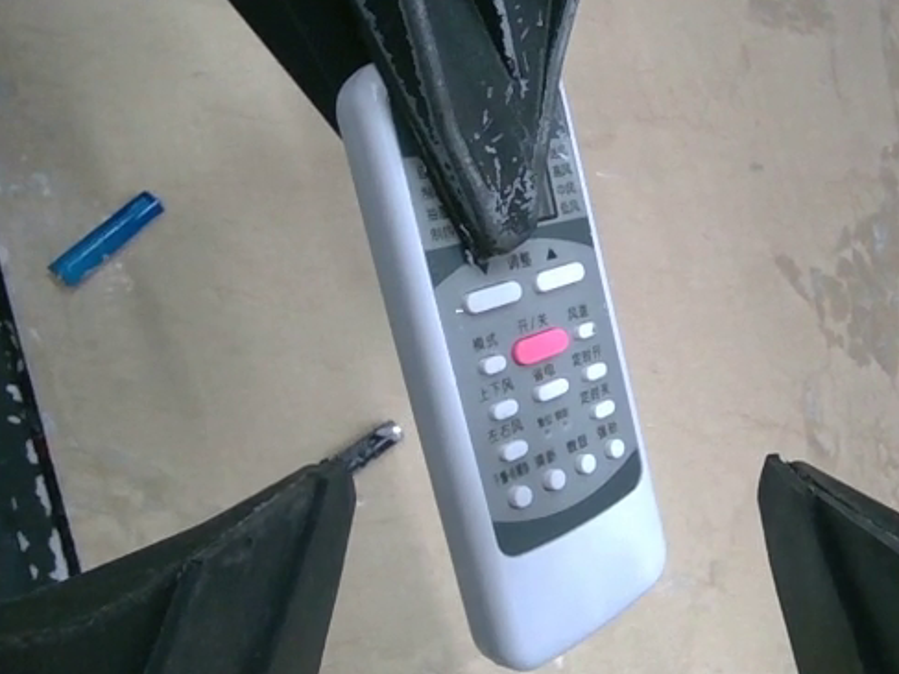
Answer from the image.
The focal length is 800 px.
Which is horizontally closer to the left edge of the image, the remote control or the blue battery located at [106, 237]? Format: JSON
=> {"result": "the blue battery"}
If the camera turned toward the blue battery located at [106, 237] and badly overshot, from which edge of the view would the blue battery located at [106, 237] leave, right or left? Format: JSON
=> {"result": "right"}
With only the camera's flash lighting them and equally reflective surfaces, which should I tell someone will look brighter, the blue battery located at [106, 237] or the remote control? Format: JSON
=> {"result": "the remote control"}
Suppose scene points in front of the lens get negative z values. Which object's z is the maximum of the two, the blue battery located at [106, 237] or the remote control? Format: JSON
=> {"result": "the remote control"}
